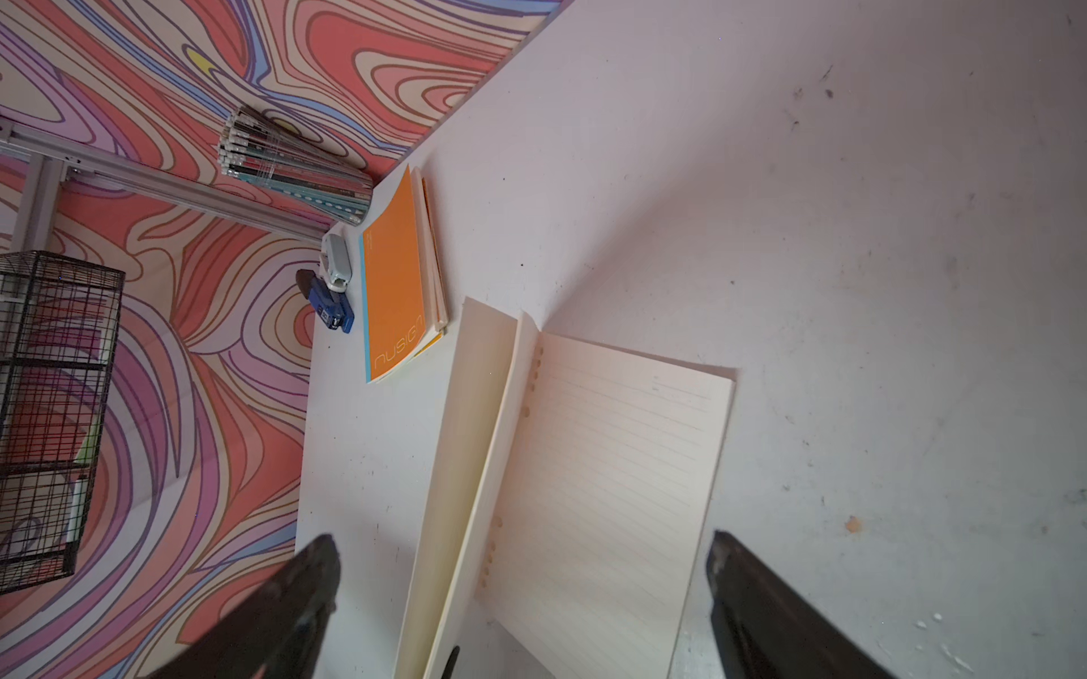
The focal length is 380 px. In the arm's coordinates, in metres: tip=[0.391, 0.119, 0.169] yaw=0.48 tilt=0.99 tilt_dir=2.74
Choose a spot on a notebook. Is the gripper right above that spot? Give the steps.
Notebook: at (583, 432)
Where the gripper would land: (731, 496)
Gap right in the image ≈ -0.095 m
Gap up in the image ≈ 0.032 m
Image right, in the arm's axes = (cos(yaw), sin(yaw)) = (cos(0.48), sin(0.48)) = (0.887, 0.462)
Image up, in the arm's axes = (-sin(yaw), cos(yaw)) = (-0.462, 0.887)
Move = gap right * image right + gap up * image up = -0.095 * (0.887, 0.462) + 0.032 * (-0.462, 0.887) = (-0.099, -0.016) m
Goal = tip + move = (0.391, 0.119) + (-0.099, -0.016) = (0.292, 0.103) m
Length of the move = sqrt((-0.099)^2 + (-0.016)^2) = 0.100 m
Lined up (within 0.02 m)? 0.100 >= 0.02, so no
